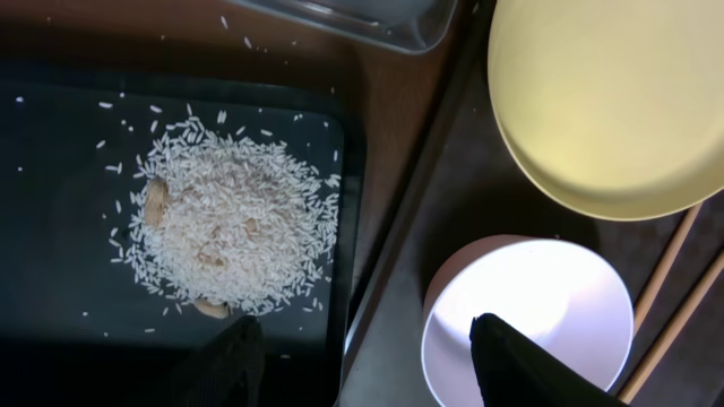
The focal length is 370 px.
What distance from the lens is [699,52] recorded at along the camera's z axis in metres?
0.216

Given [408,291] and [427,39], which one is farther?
[408,291]

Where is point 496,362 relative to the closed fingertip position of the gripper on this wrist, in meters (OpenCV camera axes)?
(0.030, 0.001, -0.015)

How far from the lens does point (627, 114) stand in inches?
8.77

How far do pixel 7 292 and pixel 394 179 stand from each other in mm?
245

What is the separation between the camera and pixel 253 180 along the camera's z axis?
212mm

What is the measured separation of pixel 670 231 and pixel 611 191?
0.055m

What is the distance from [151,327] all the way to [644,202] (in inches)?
12.82

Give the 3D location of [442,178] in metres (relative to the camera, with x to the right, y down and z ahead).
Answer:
(0.048, -0.016, 0.224)

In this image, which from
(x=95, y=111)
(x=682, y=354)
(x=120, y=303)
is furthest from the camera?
(x=682, y=354)

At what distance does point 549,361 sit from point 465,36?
0.191 metres

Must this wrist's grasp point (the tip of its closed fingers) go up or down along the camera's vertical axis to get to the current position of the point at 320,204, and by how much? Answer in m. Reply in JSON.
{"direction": "up", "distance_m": 0.034}

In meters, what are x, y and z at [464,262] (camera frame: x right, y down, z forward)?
(0.057, 0.033, 0.209)

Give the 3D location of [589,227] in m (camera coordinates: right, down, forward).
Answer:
(0.147, 0.015, 0.239)

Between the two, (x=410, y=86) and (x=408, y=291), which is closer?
(x=410, y=86)

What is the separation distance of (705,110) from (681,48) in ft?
0.137

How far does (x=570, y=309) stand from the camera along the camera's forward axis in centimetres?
24.0

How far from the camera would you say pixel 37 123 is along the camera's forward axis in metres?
0.202

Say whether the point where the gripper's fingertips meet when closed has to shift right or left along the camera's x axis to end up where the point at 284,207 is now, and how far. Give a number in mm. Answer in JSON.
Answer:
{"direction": "left", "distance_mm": 46}

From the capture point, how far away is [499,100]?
212 millimetres

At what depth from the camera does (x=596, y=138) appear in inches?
8.84

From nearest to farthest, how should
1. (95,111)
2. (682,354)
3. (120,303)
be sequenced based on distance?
(95,111) < (120,303) < (682,354)

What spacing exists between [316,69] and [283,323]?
15.9cm

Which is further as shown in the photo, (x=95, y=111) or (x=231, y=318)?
(x=231, y=318)

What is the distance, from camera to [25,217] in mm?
213

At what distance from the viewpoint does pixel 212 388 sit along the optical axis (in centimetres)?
6.6

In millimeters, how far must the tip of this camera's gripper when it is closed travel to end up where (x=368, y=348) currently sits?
164
